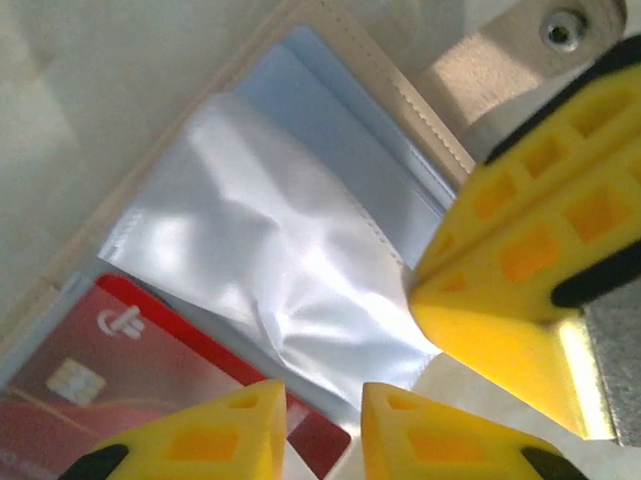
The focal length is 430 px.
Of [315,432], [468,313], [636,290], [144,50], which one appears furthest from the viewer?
[315,432]

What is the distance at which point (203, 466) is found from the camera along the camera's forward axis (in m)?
0.060

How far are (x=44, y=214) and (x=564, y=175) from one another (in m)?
0.114

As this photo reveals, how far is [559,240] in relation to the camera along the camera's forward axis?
0.068 meters

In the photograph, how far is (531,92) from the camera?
144 mm

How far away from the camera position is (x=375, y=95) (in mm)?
127

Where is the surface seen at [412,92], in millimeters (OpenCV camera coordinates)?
(28, -44, 130)

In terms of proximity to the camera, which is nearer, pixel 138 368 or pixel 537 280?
pixel 537 280

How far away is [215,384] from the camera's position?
11.7cm

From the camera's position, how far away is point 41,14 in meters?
0.098

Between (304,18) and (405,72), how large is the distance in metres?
0.034

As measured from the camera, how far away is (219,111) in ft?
0.358

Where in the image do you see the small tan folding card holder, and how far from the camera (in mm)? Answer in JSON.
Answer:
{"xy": [385, 79], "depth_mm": 127}

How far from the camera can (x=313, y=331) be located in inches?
4.81

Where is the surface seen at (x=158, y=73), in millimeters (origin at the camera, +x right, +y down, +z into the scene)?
(-40, -41, 107)

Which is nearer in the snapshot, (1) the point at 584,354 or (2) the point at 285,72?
(1) the point at 584,354

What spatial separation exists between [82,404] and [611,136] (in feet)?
0.430

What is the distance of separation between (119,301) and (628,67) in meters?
0.121
